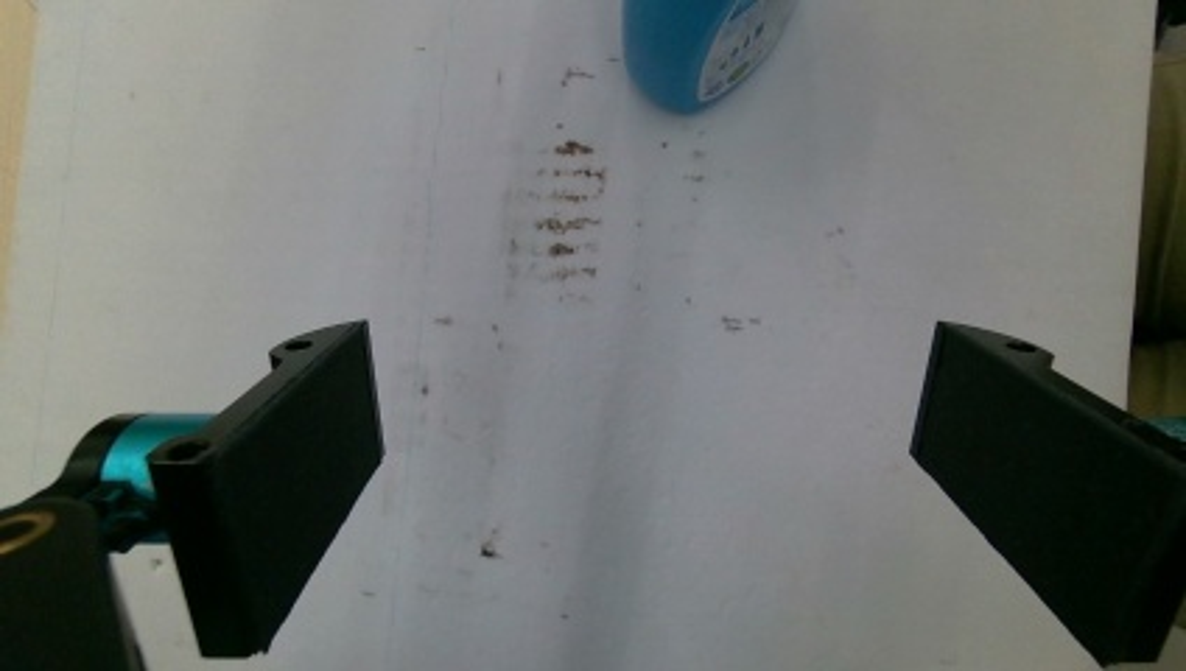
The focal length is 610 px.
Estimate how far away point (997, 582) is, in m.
0.251
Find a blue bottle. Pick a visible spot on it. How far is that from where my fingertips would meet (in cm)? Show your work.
Where the fingertips would meet: at (644, 376), depth ≈ 11.4 cm
Blue bottle: at (697, 40), depth ≈ 20.9 cm
Forward = object depth − fingertip depth = 20.9 − 11.4 = 9.5 cm
Right of the fingertips ≈ 2.7 cm
Down from the fingertips ≈ -11.0 cm
Straight-line distance = √(forward² + right² + down²) = √(9.5² + 2.7² + (-11.0)²) = 14.8 cm
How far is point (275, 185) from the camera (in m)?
0.278
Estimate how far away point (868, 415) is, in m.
0.256
